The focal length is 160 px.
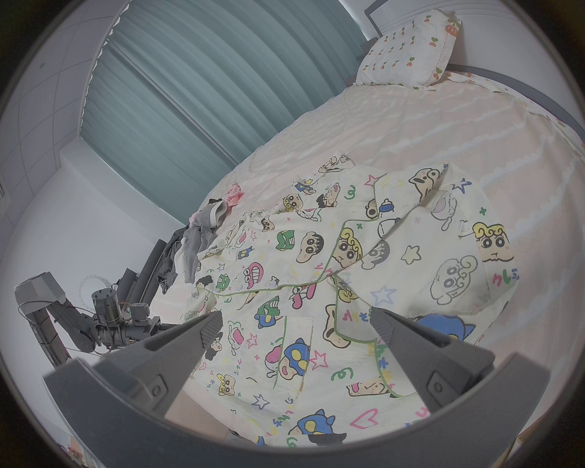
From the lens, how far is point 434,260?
11.7cm

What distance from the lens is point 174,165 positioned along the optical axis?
156.2cm

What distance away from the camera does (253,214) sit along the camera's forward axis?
0.384 m

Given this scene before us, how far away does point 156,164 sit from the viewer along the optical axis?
153.0 centimetres

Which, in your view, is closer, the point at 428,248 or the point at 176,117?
the point at 428,248

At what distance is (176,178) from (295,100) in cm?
171.7

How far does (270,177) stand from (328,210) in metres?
0.359

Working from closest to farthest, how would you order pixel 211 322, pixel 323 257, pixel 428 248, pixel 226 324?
pixel 211 322 → pixel 428 248 → pixel 323 257 → pixel 226 324

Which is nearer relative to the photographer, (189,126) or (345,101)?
(345,101)

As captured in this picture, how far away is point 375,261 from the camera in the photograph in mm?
163

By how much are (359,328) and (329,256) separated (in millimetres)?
87

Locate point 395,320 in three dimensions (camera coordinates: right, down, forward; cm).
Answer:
(5.2, 4.3, 6.4)

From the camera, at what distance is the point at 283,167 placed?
0.514m

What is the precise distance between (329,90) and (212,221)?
4.497 feet

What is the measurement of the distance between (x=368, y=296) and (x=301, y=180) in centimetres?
28.2

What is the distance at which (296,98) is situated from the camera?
1071 millimetres

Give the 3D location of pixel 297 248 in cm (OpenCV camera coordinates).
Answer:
(0.9, 2.3, 24.4)

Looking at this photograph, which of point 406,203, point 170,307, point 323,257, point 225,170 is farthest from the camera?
point 225,170

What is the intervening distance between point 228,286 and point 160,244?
2563mm

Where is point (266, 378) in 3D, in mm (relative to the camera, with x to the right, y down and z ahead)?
(-31, 178, 151)

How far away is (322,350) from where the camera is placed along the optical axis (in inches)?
5.51

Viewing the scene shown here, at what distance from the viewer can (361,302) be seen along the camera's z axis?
0.500 ft
